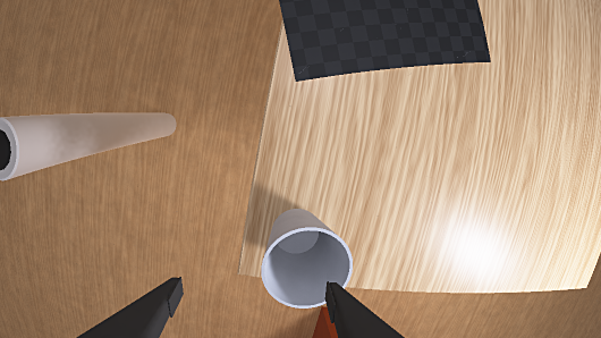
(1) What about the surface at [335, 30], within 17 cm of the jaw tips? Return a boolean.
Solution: false
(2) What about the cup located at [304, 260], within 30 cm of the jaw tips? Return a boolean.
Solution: true
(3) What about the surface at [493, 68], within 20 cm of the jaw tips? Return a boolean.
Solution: false
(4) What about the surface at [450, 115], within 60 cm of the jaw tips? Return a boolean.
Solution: true
